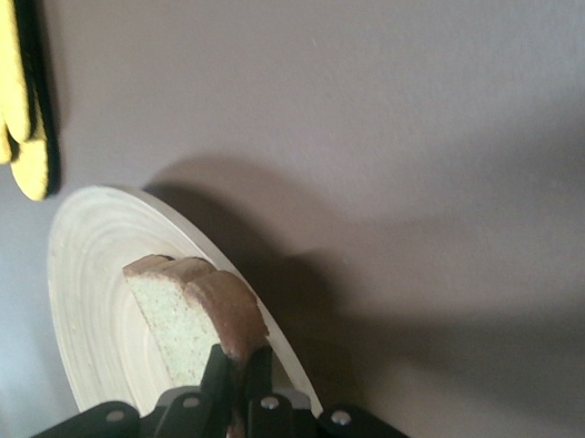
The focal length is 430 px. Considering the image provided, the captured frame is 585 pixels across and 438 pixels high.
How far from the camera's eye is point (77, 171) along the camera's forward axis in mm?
353

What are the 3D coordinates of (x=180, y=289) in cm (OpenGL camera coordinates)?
(-4.8, -3.0, -18.2)

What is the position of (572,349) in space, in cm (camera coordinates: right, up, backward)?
(8.9, -4.2, -14.0)

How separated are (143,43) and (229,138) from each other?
3.43 inches

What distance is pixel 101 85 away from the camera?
29.2cm

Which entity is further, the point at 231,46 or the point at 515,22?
the point at 231,46

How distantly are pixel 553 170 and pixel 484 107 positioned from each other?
0.03 meters

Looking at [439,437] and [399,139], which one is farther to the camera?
[439,437]

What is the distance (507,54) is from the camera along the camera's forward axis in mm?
131

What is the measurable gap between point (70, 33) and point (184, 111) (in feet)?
0.46

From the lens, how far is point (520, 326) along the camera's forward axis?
5.86 inches

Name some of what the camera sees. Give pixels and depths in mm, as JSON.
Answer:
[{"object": "crust", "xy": [236, 338], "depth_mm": 155}, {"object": "plate", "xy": [92, 283], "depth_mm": 320}]

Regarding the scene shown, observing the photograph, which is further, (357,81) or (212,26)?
(212,26)

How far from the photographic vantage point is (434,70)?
5.74 inches

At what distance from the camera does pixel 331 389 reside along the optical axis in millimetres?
217

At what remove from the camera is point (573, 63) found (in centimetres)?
12.1

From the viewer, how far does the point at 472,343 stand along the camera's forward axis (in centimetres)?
16.2

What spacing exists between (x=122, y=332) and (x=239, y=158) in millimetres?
193
